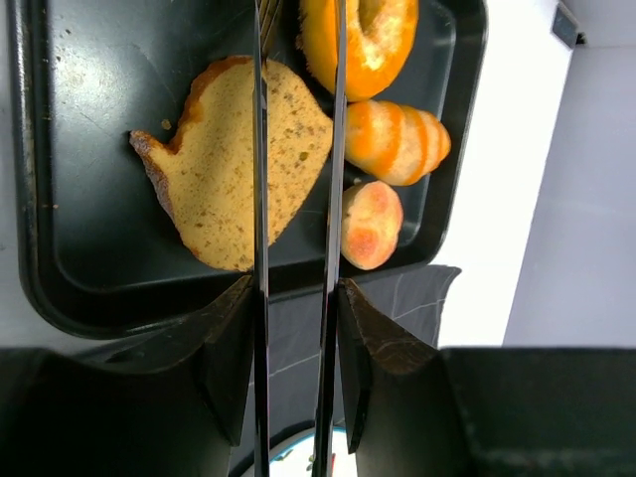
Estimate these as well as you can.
To nest the bagel at (381, 25) onto the bread slice at (200, 173), which horizontal direction must the bagel at (381, 25) move as the camera sees it: left or right? left
Which side of the bagel at (381, 25), left or right in the image, would need padding to protect it from a sideways knock against the bread slice at (200, 173)? left
If each object's y is its pixel distance from the top edge of the image, which is farther from zero, the bagel at (381, 25) or the bread slice at (200, 173)? the bread slice
